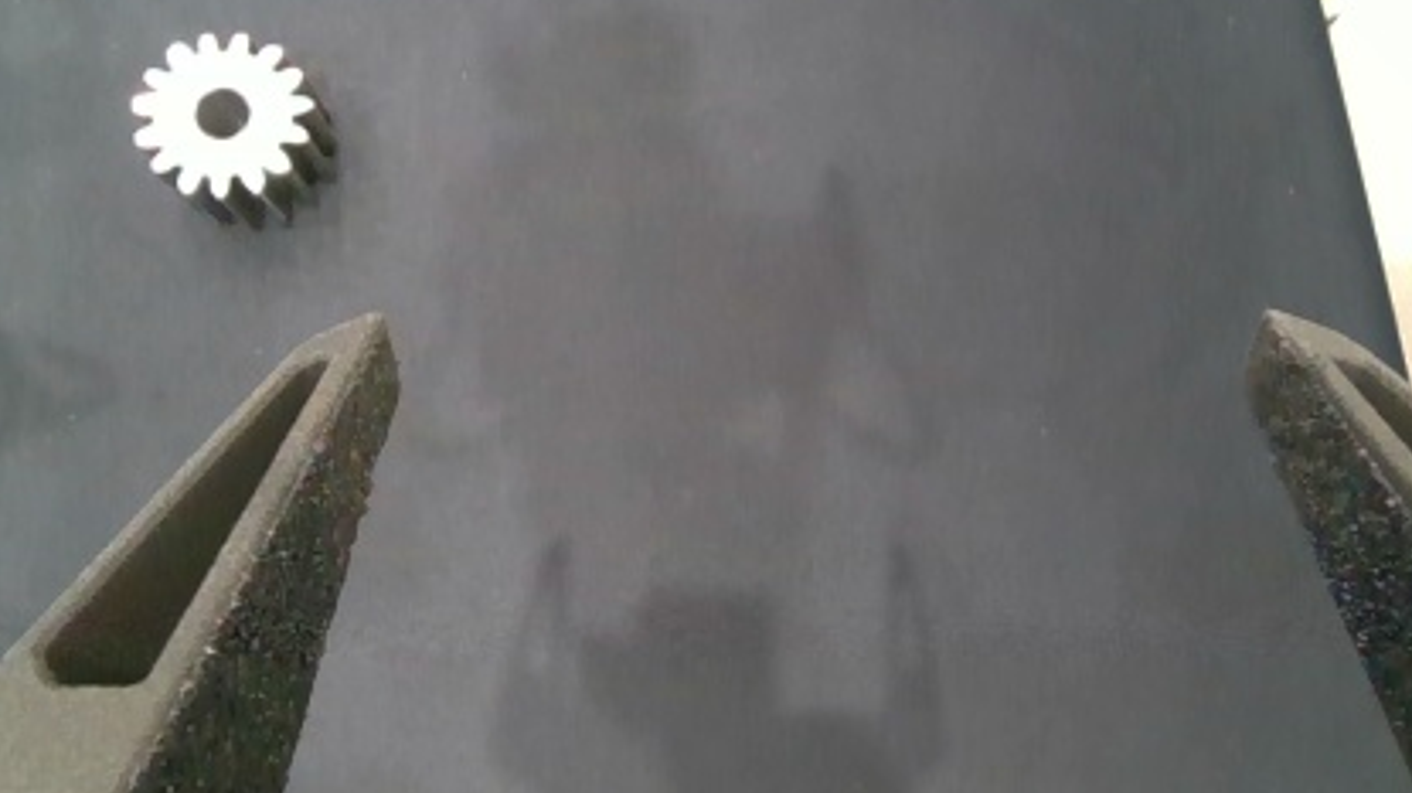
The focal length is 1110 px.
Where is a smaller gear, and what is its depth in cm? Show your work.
Pixel: (239, 127)
Edge pixels: (173, 182), (296, 69)
Size in the image = sqrt((296 - 173)^2 + (182 - 69)^2) = 167 px
True size ≈ 4.7 cm
Distance from the camera = focal length * true size / size in the image = 1110 * 4.7 / 167 = 31.2 cm
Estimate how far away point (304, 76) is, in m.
0.351
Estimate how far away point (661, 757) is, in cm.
32.8
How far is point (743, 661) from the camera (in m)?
0.334
